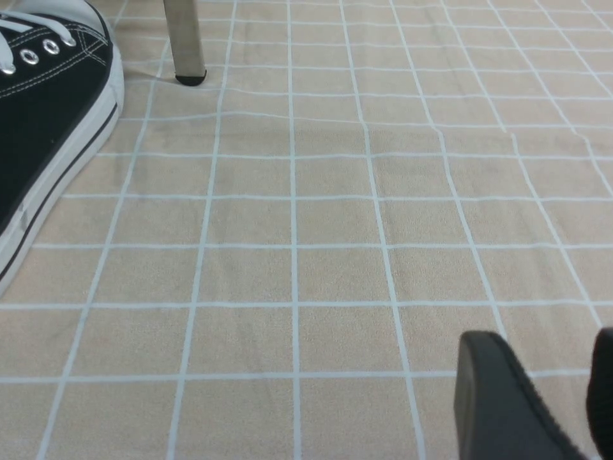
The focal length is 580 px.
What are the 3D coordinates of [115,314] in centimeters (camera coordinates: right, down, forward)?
(-9.4, 4.2, 28.7)

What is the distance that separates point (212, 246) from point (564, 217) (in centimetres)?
20.8

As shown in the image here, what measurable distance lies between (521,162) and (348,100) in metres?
0.136

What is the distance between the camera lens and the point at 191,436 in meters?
0.240

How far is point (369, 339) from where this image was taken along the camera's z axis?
0.906 ft

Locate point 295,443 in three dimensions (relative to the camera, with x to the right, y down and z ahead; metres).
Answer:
(-0.004, 0.088, 0.238)

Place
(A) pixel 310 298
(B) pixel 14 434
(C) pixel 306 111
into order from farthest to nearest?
1. (C) pixel 306 111
2. (A) pixel 310 298
3. (B) pixel 14 434

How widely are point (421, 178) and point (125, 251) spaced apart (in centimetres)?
18.5

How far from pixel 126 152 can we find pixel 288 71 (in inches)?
6.15

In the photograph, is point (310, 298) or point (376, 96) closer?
point (310, 298)

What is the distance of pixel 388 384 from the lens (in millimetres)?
258

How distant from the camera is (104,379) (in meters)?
0.260

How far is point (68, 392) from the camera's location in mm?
255

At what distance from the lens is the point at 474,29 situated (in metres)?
0.537

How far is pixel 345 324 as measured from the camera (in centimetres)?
28.3

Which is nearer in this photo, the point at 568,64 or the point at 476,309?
the point at 476,309

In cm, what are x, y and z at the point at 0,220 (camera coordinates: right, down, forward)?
(-15.0, -0.5, 28.9)

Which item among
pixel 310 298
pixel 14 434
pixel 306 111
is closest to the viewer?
pixel 14 434

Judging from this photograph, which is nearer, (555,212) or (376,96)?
(555,212)

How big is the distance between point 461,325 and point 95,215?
0.706 ft

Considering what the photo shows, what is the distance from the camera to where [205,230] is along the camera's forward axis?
33.3 cm

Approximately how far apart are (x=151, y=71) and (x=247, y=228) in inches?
8.21

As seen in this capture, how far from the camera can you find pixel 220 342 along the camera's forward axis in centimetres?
27.5
